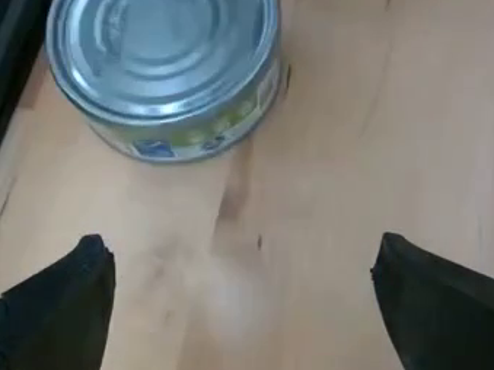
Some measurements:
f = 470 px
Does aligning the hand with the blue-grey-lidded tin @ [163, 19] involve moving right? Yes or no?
no

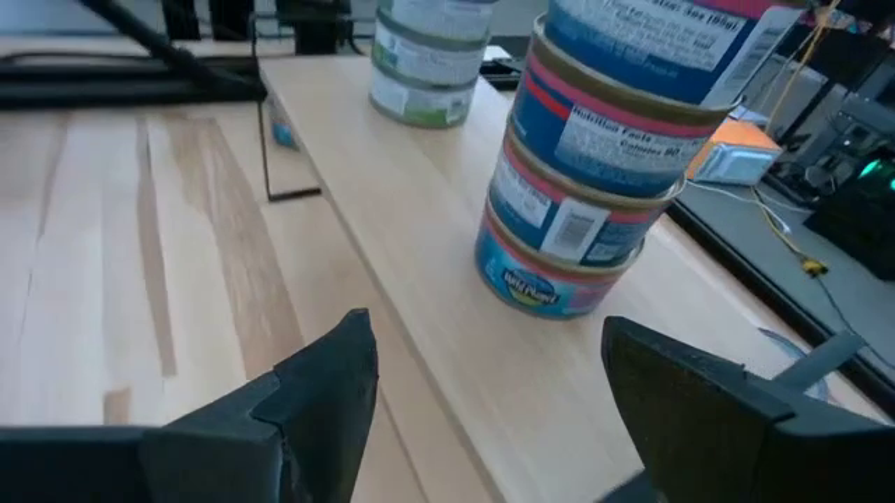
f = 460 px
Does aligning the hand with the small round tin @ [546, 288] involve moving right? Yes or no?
yes

